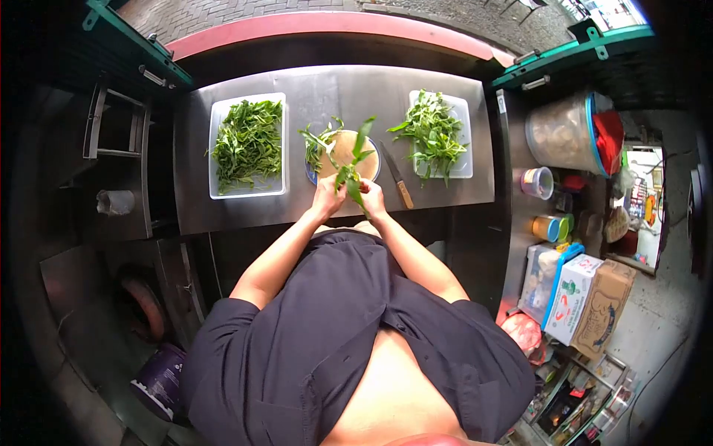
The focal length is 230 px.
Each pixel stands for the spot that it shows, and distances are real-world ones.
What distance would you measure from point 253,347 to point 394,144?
793mm

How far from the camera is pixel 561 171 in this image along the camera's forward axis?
84.0cm

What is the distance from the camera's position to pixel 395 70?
2.457ft

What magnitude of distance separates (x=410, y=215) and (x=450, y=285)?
2.969ft

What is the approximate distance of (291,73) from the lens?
2.276ft

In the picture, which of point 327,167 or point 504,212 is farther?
point 504,212

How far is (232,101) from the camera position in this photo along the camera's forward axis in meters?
0.652

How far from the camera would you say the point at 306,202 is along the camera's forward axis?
81.0cm

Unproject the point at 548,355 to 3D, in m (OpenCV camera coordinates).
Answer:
(1.295, 0.908, 0.932)

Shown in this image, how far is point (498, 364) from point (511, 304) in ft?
3.684

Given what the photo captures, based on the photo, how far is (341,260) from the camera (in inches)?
16.37

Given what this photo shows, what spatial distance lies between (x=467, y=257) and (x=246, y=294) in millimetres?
1348

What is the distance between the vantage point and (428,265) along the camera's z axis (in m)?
0.479

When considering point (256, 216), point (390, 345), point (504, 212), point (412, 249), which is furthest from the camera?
point (504, 212)

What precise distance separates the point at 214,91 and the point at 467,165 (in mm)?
1075

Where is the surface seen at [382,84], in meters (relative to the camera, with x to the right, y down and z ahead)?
(0.092, -0.528, 0.758)

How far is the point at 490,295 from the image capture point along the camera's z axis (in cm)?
110.1

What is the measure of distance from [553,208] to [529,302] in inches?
21.62

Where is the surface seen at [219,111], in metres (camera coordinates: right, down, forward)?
(-0.509, -0.405, 0.650)

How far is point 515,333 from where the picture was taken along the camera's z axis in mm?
943

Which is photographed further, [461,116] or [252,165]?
[461,116]

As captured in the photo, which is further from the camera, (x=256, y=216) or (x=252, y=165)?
(x=256, y=216)

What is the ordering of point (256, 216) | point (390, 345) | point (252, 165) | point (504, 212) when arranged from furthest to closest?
point (504, 212) → point (256, 216) → point (252, 165) → point (390, 345)
